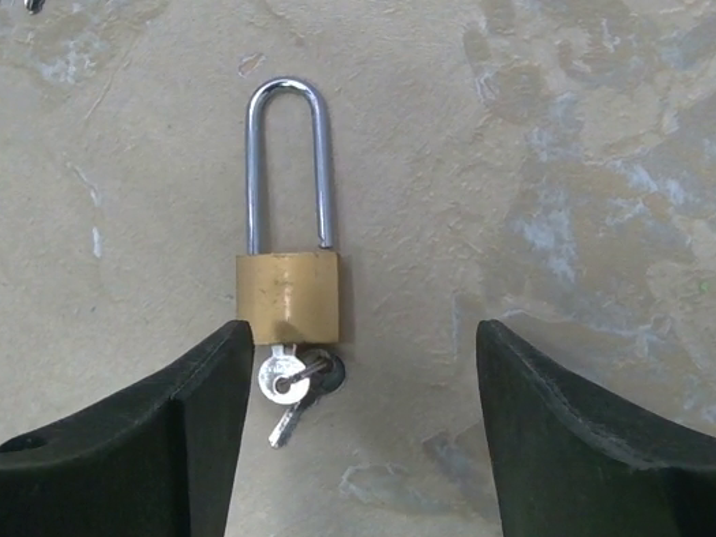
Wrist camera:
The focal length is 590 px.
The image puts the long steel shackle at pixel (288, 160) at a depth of 18 cm.
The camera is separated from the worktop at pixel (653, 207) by 17 cm.
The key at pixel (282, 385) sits 17 cm from the camera.
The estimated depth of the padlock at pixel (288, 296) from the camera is 17 cm.
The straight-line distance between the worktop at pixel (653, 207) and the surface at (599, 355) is 5 cm.
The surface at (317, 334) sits 17 cm from the camera.
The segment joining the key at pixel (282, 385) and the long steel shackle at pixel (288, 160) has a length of 7 cm.
